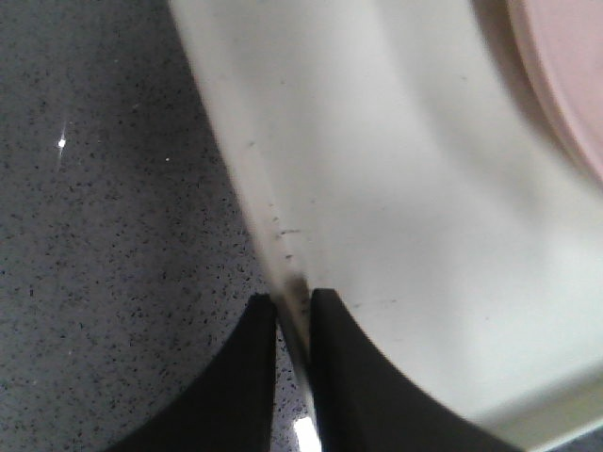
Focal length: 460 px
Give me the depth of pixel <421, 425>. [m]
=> 0.064
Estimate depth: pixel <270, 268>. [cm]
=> 12.8
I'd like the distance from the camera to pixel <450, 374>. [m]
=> 0.138
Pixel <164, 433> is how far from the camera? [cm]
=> 6.0
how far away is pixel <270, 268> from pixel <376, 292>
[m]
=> 0.031
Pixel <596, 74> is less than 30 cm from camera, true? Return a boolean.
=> true
